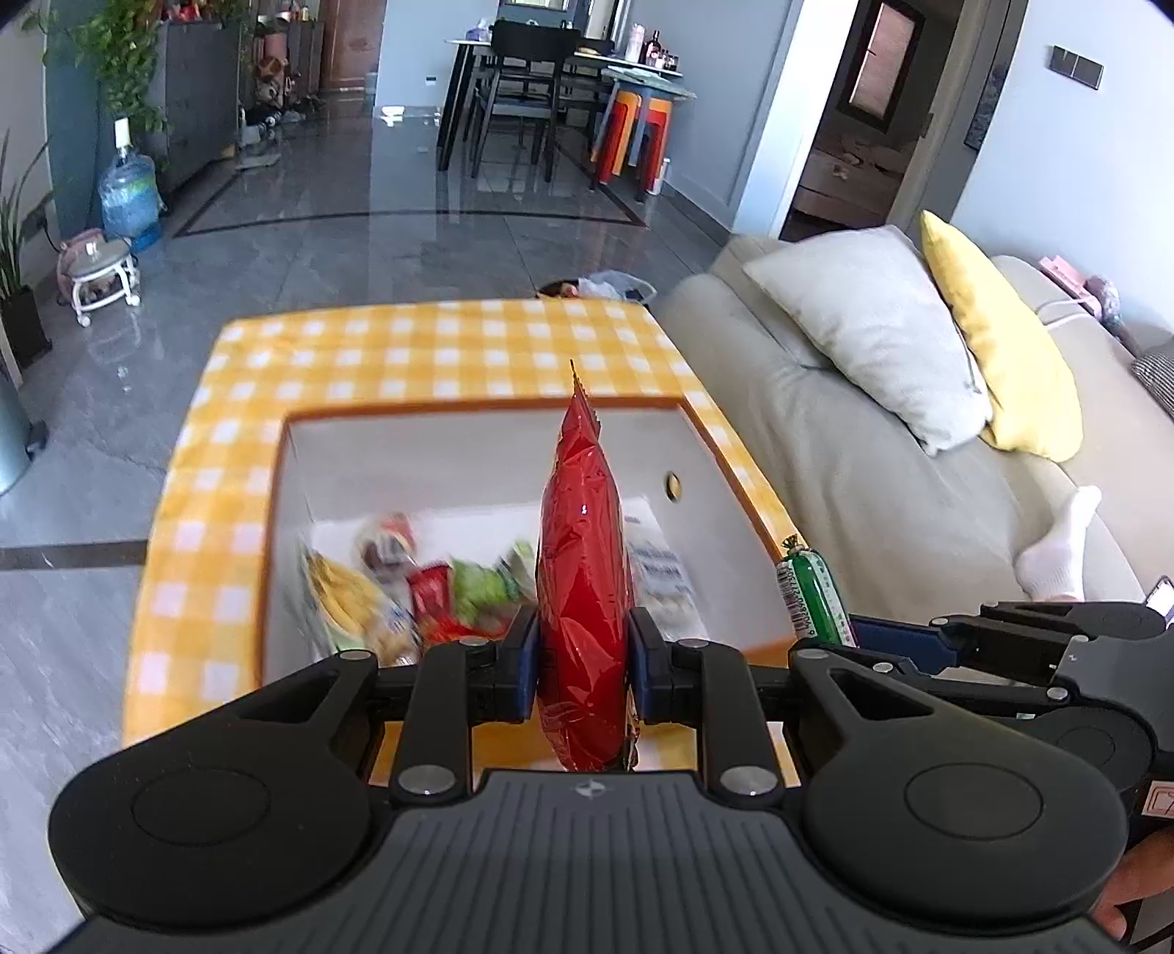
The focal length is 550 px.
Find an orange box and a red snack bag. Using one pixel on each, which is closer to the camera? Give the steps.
Orange box: pixel (734, 550), depth ≈ 36.9 cm
Red snack bag: pixel (584, 580), depth ≈ 12.4 cm
Depths: 12.4 < 36.9
Closer: red snack bag
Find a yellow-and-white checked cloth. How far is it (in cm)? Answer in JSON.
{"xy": [221, 470], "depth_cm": 41.1}
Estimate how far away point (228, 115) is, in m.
2.146
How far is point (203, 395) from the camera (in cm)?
47.1
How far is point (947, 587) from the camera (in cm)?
51.7
